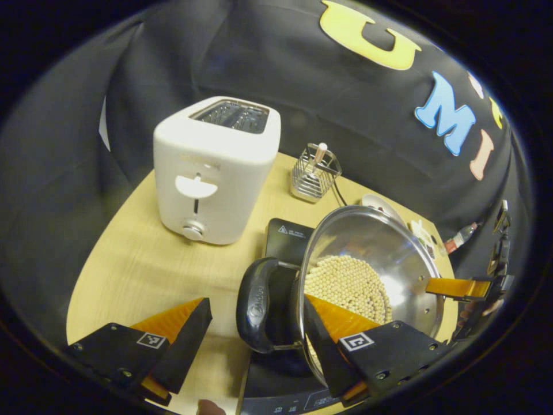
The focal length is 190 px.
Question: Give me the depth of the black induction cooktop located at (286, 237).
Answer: 25.1 cm

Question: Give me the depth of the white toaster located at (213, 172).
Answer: 15.2 cm

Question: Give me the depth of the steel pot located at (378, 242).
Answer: 26.0 cm

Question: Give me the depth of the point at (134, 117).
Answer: 38.7 cm

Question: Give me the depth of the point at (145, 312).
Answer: 14.6 cm

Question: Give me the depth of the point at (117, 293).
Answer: 14.2 cm

